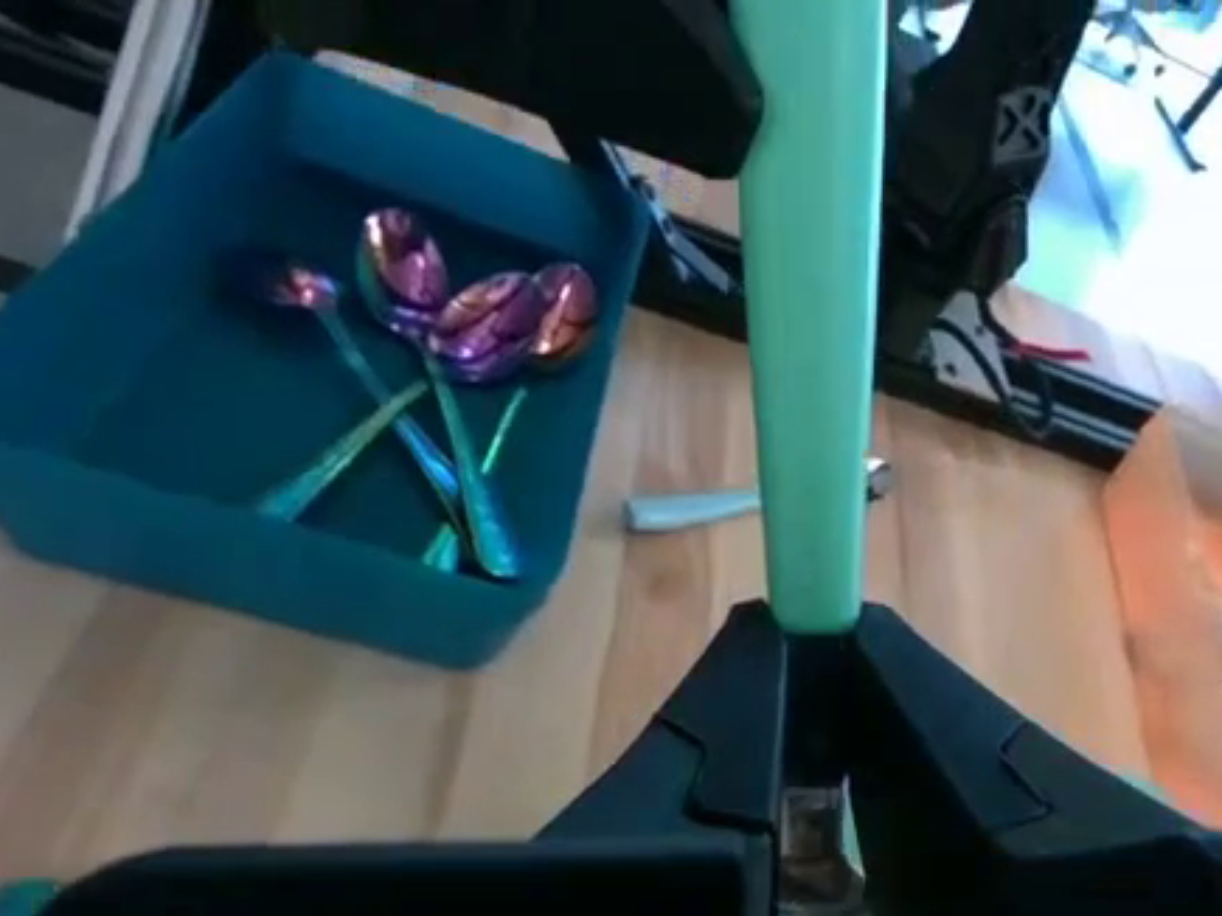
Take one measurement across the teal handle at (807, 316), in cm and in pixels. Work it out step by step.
True span ≈ 1.3 cm
Opposite edges: (748, 316), (875, 316)
Span in pixels = 875 − 748 = 127 px
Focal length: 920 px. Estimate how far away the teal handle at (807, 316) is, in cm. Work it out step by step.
Depth = focal length × true span / span in pixels = 920 × 1.3 / 127 = 9.4 cm
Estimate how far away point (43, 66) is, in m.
0.40
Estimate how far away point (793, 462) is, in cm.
9.7
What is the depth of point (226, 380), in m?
0.36
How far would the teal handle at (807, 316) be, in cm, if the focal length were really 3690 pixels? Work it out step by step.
Depth = focal length × true span / span in pixels = 3690 × 1.3 / 127 = 37.8 cm
